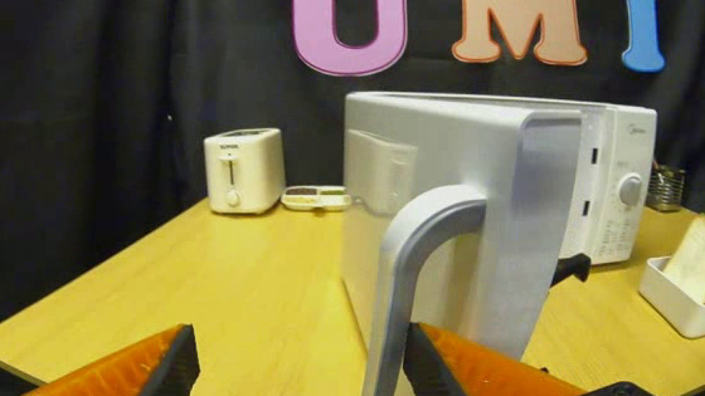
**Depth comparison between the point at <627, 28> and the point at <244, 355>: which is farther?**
point at <627, 28>

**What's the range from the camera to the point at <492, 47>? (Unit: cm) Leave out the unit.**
80.3

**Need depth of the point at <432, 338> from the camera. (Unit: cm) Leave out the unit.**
13.7

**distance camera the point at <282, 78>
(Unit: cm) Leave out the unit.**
89.2

